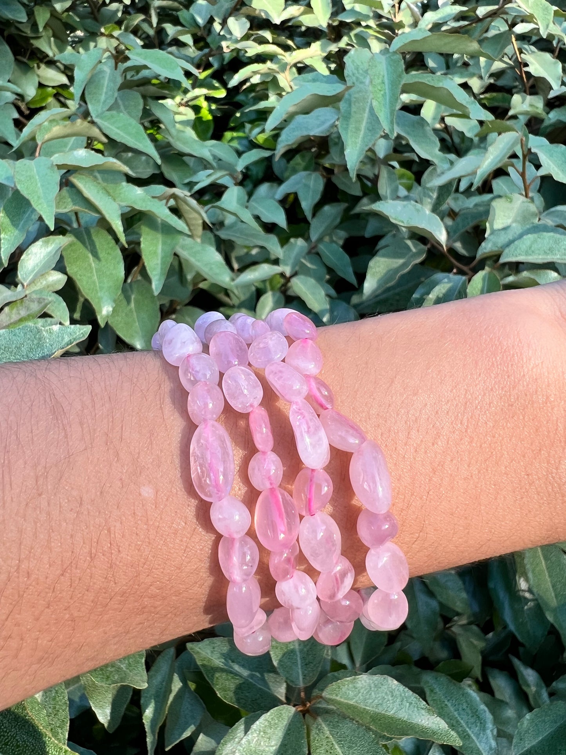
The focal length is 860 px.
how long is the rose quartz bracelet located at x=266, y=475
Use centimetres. 7.2
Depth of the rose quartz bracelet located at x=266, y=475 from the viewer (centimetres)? 17.4
